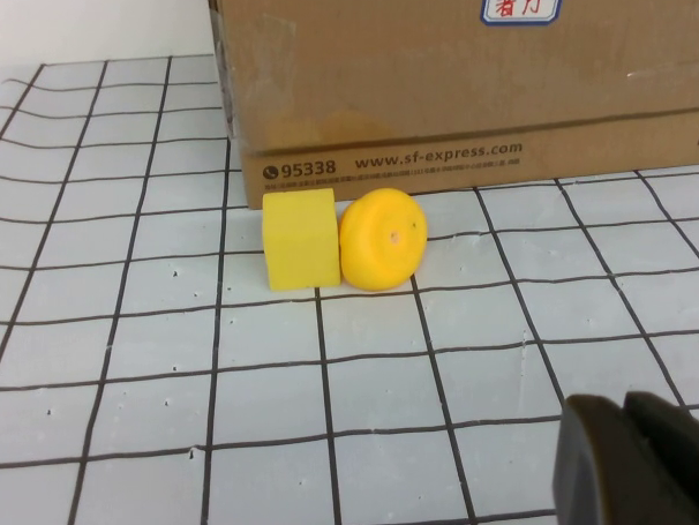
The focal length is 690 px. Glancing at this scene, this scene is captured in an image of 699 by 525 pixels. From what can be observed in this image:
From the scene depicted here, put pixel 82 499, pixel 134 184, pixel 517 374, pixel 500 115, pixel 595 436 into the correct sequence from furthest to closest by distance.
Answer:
pixel 134 184 > pixel 500 115 > pixel 517 374 > pixel 82 499 > pixel 595 436

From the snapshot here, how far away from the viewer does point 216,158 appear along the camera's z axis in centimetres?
44.8

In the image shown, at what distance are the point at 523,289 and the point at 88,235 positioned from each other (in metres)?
0.239

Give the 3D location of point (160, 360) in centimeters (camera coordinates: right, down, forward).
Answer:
(-8.7, 4.6, 32.2)

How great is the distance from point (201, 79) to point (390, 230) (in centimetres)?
27.0

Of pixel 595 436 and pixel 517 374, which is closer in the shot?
pixel 595 436

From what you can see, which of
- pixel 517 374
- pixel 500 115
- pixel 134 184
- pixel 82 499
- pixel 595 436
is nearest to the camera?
pixel 595 436

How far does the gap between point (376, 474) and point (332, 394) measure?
44 millimetres

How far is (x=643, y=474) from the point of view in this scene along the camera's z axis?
0.279 feet

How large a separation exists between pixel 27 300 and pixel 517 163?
0.904ft

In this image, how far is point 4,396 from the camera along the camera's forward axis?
0.309 m

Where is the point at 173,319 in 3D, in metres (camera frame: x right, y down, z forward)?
(-0.086, 0.028, 0.341)

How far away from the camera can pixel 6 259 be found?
1.241 ft

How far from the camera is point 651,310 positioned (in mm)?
336

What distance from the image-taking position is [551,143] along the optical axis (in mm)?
396

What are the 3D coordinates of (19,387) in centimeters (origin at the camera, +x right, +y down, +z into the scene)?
(-14.8, 5.6, 31.3)

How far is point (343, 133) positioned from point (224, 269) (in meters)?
0.096

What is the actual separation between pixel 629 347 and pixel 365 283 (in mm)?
125

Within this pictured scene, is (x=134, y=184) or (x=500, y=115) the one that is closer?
(x=500, y=115)

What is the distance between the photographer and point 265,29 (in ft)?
1.064

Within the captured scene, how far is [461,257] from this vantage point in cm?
36.8

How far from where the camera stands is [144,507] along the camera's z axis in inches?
10.54

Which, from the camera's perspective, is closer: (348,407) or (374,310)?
(348,407)
